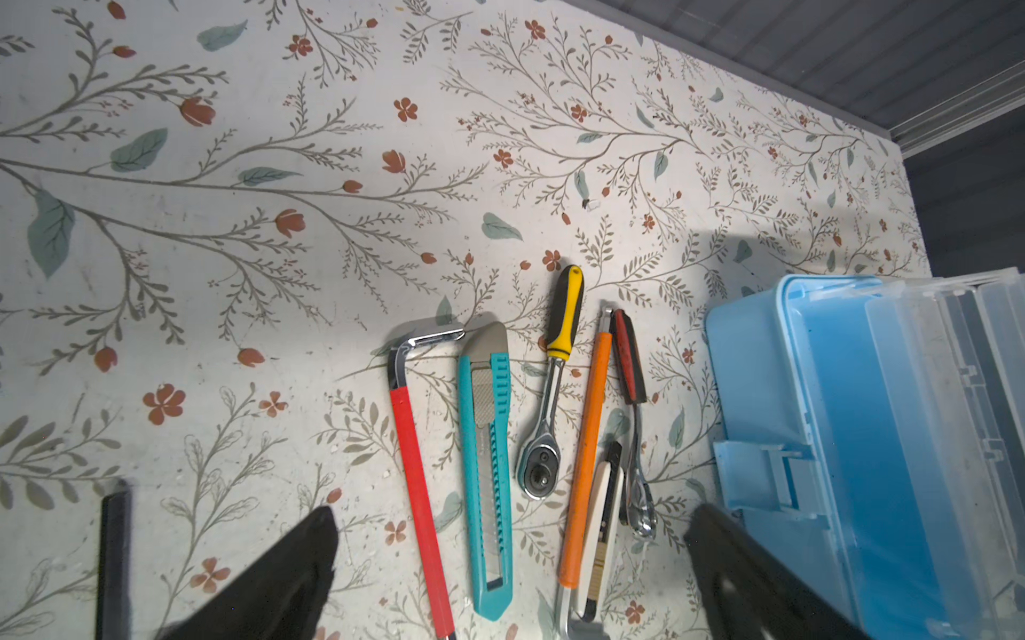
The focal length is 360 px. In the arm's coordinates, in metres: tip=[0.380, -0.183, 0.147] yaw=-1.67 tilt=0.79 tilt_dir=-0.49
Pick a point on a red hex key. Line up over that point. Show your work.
Red hex key: at (415, 471)
Going straight down, the gripper lands at: (428, 468)
Offset right in the image: about -0.009 m
Offset up in the image: about -0.001 m
Image right, in the arm's axes = (cos(yaw), sin(yaw)) = (cos(-1.67), sin(-1.67)) = (-0.099, -0.995)
Image up, in the arm's axes = (-sin(yaw), cos(yaw)) = (0.995, -0.099)
Move = offset right * image right + offset up * image up = -0.009 * (-0.099, -0.995) + (-0.001) * (0.995, -0.099) = (0.000, 0.009) m
New position = tip + move = (0.380, -0.183) + (0.000, 0.009) = (0.380, -0.174) m
Length of the move = sqrt(0.000^2 + 0.009^2) = 0.009 m
Lined up to begin with (within 0.02 m)? 0.009 < 0.02, so yes
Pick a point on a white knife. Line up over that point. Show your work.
White knife: at (602, 527)
Going straight down, the gripper lands at: (428, 468)
Offset right in the image: about 0.116 m
Offset up in the image: about -0.040 m
Image right, in the arm's axes = (cos(yaw), sin(yaw)) = (cos(-1.67), sin(-1.67)) = (-0.099, -0.995)
Image up, in the arm's axes = (-sin(yaw), cos(yaw)) = (0.995, -0.099)
Move = offset right * image right + offset up * image up = 0.116 * (-0.099, -0.995) + (-0.040) * (0.995, -0.099) = (-0.051, -0.111) m
New position = tip + move = (0.380, -0.183) + (-0.051, -0.111) = (0.329, -0.294) m
Length of the move = sqrt((-0.051)^2 + (-0.111)^2) = 0.122 m
Lined up to begin with (within 0.02 m)? 0.122 >= 0.02, so no
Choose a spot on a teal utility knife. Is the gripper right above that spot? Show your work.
Teal utility knife: at (487, 471)
Going straight down, the gripper lands at: (428, 468)
Offset right in the image: about 0.034 m
Offset up in the image: about -0.003 m
Image right, in the arm's axes = (cos(yaw), sin(yaw)) = (cos(-1.67), sin(-1.67)) = (-0.099, -0.995)
Image up, in the arm's axes = (-sin(yaw), cos(yaw)) = (0.995, -0.099)
Move = offset right * image right + offset up * image up = 0.034 * (-0.099, -0.995) + (-0.003) * (0.995, -0.099) = (-0.006, -0.034) m
New position = tip + move = (0.380, -0.183) + (-0.006, -0.034) = (0.374, -0.217) m
Length of the move = sqrt((-0.006)^2 + (-0.034)^2) = 0.035 m
Lined up (within 0.02 m)? 0.035 >= 0.02, so no
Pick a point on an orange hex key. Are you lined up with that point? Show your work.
Orange hex key: at (582, 471)
Going straight down, the gripper lands at: (428, 468)
Offset right in the image: about 0.101 m
Offset up in the image: about -0.006 m
Image right, in the arm's axes = (cos(yaw), sin(yaw)) = (cos(-1.67), sin(-1.67)) = (-0.099, -0.995)
Image up, in the arm's axes = (-sin(yaw), cos(yaw)) = (0.995, -0.099)
Move = offset right * image right + offset up * image up = 0.101 * (-0.099, -0.995) + (-0.006) * (0.995, -0.099) = (-0.016, -0.100) m
New position = tip + move = (0.380, -0.183) + (-0.016, -0.100) = (0.364, -0.283) m
Length of the move = sqrt((-0.016)^2 + (-0.100)^2) = 0.101 m
Lined up (within 0.02 m)? 0.101 >= 0.02, so no
